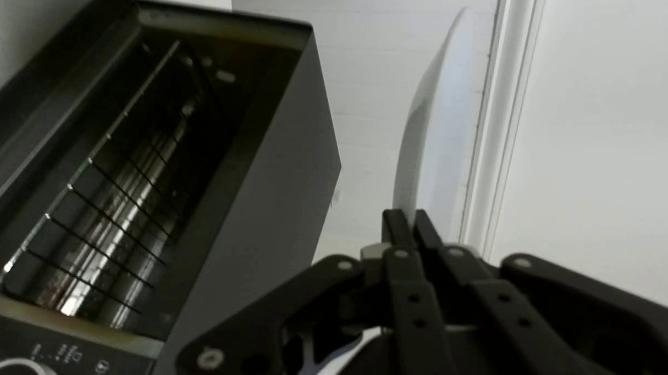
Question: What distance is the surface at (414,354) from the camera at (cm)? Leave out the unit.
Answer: 7.7

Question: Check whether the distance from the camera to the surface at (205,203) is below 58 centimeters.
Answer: Yes.

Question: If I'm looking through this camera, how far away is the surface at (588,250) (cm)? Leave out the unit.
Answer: 106.1

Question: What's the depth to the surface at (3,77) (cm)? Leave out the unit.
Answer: 29.9

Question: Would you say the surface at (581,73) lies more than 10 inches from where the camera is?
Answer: Yes.

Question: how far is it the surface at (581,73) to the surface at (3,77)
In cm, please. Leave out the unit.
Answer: 94.3

